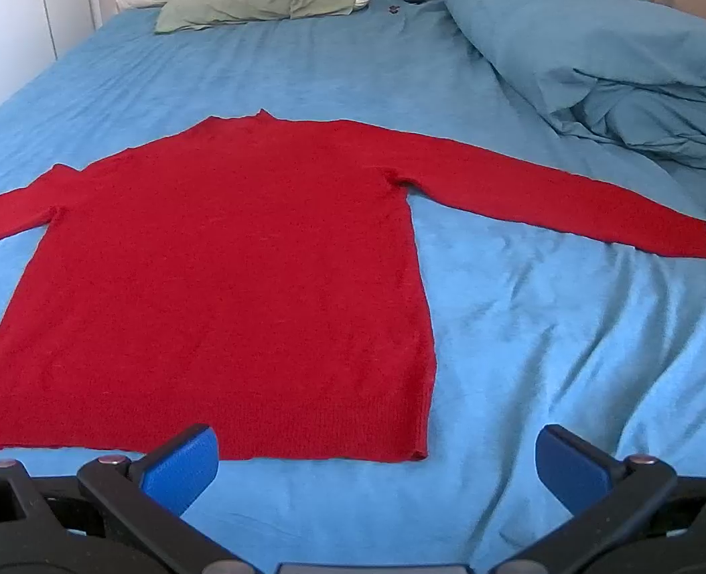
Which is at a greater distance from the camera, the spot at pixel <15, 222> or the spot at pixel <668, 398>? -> spot at pixel <15, 222>
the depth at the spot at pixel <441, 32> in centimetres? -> 116.1
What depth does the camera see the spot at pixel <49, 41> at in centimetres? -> 142.9
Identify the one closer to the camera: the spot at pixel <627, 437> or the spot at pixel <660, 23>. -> spot at pixel <627, 437>
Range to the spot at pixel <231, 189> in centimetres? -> 60.0
